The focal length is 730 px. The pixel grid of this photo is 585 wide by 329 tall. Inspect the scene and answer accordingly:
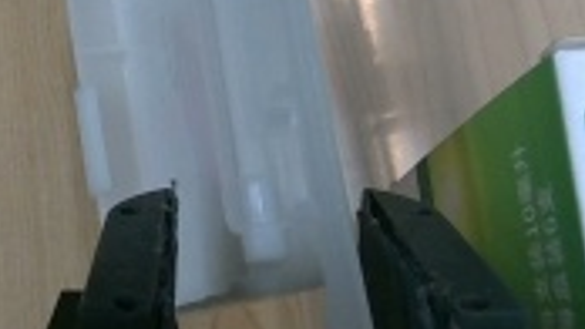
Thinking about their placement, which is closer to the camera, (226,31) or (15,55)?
(226,31)

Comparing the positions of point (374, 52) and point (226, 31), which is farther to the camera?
point (374, 52)

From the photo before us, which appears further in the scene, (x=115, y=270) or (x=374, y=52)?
(x=374, y=52)

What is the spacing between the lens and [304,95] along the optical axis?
0.086 metres

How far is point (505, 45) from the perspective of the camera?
0.639 ft

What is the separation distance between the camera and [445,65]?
19.3cm

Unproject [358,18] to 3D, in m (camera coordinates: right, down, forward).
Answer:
(0.016, -0.037, 0.194)

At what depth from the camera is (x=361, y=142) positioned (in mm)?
187

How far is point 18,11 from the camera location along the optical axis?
187 millimetres

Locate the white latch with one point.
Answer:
[200, 119]

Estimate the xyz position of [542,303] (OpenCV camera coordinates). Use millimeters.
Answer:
(30, 17, 93)

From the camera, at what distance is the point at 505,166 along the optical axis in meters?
0.108

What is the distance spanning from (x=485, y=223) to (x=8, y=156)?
0.406 feet

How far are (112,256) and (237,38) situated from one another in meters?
0.030

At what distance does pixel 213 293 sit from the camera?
0.095m

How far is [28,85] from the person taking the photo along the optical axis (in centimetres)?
18.3

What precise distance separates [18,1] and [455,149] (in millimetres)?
126

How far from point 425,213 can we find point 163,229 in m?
0.034
